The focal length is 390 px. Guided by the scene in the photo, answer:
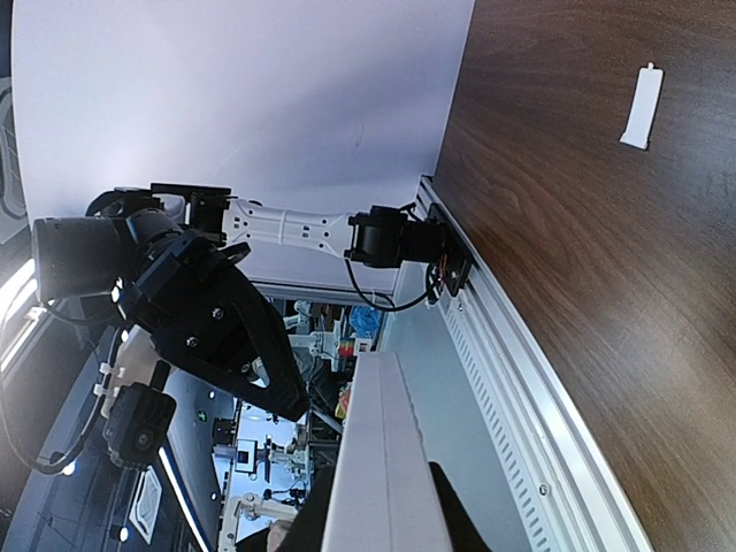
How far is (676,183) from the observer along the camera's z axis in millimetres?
195

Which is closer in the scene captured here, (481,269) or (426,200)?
(481,269)

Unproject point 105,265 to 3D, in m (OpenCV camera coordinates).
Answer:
(-0.179, -0.006, 0.218)

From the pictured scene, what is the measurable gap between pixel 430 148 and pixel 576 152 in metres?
0.430

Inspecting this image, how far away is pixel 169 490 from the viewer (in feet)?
13.016

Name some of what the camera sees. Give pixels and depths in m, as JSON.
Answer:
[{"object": "remote", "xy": [380, 454], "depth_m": 0.079}, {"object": "small white cover plate", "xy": [641, 106], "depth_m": 0.222}]

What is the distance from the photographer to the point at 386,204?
76.4 cm

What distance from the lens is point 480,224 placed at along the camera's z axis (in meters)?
0.496

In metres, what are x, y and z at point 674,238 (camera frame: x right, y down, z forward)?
(0.192, -0.022, 0.198)

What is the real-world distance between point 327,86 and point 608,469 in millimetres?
676

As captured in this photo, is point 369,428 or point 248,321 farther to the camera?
point 248,321

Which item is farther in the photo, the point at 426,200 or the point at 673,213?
the point at 426,200

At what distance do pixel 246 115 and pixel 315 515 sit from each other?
70.7cm

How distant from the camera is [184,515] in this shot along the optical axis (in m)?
4.029

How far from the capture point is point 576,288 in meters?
0.296

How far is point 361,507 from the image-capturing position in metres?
0.060

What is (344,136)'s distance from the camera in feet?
2.248

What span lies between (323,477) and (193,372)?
0.129m
